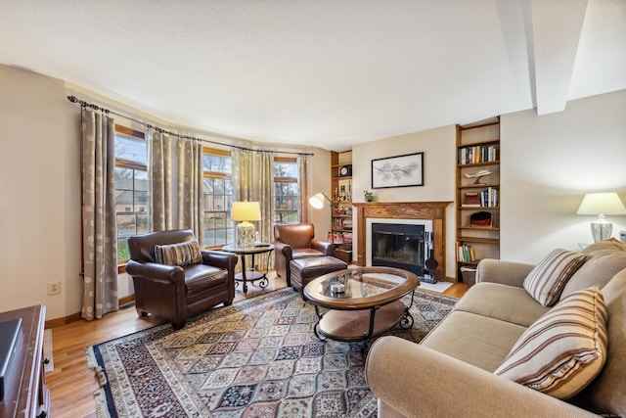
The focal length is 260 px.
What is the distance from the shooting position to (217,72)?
2.34 meters

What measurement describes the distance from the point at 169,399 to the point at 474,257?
398 centimetres

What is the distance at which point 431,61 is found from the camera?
7.11ft

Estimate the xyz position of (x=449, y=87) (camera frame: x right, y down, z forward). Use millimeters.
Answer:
(1400, -1244, 2668)

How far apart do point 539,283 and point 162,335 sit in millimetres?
3015

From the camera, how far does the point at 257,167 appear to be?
453 centimetres

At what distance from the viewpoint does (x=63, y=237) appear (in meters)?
2.57

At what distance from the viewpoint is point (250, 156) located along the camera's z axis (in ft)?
14.7

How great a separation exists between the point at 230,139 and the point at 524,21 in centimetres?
380

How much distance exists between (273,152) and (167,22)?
9.94 feet

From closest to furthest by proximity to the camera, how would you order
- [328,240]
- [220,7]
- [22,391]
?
[22,391]
[220,7]
[328,240]

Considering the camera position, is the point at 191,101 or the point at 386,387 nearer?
the point at 386,387

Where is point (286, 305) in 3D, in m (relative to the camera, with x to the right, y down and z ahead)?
(-0.30, 1.09, 2.93)

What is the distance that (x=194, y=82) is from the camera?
253cm

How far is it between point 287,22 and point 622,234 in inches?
156

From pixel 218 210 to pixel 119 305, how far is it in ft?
5.83

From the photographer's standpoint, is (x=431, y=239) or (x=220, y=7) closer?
(x=220, y=7)

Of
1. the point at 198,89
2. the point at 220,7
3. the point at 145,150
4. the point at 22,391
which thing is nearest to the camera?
the point at 22,391

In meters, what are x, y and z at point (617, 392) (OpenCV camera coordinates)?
(0.81, 0.48, 0.69)

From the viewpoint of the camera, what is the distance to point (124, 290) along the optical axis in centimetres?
311

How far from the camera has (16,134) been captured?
7.58ft

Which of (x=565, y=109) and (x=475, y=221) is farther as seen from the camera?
(x=475, y=221)

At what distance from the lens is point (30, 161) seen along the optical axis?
238cm
